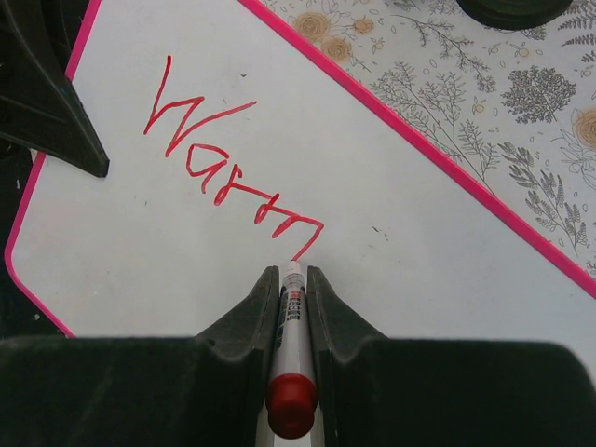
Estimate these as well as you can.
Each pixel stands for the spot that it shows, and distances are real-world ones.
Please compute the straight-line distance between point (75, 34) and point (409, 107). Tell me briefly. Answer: roughly 27.3 cm
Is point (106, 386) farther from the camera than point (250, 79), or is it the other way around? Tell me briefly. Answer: Point (250, 79) is deeper.
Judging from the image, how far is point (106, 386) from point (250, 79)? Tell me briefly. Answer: Just about 17.3 cm.
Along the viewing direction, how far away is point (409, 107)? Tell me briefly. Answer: That's 34.7 cm.
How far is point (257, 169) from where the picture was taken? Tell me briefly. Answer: It's roughly 19.1 cm from the lens.
